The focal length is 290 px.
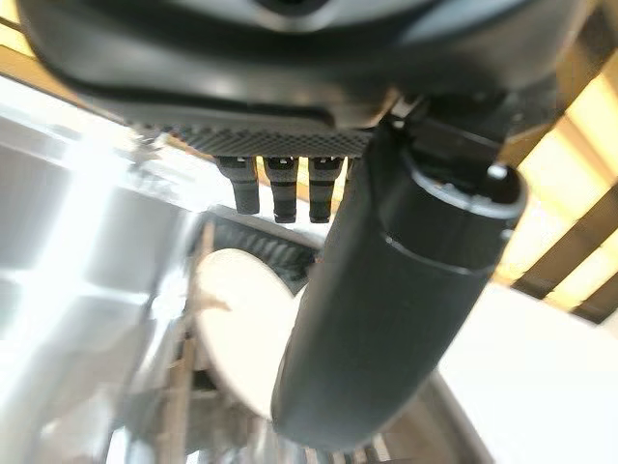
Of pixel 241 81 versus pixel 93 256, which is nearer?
pixel 241 81

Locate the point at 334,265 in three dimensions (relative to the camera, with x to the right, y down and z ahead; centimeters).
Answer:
(0.2, 0.5, 6.3)

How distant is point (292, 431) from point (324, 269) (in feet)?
0.16

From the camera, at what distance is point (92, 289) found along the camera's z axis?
0.41 metres

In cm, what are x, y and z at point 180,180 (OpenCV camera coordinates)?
(-20.3, -9.0, 41.8)

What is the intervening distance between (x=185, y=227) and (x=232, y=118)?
1.375ft

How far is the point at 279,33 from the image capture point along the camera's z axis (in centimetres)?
3.9

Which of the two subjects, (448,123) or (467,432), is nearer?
(448,123)

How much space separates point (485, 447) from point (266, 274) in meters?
0.30

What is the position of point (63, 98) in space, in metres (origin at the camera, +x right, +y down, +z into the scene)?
(-0.342, -0.192, 0.386)

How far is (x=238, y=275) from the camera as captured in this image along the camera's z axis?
36.9 cm

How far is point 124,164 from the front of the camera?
15.31 inches

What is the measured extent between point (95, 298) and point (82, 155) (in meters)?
0.19

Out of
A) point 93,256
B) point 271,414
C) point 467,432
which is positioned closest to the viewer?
point 271,414

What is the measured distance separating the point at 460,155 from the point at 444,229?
0.01m

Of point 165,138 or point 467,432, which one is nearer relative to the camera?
point 467,432

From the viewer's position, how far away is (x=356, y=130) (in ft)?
0.22

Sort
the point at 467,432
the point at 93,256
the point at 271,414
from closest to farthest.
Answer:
the point at 271,414 < the point at 467,432 < the point at 93,256

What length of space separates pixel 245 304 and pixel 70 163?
0.28m

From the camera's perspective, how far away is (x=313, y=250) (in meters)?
0.49

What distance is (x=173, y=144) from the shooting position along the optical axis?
0.42 m

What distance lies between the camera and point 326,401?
73 millimetres

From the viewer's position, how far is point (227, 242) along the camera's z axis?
440 mm
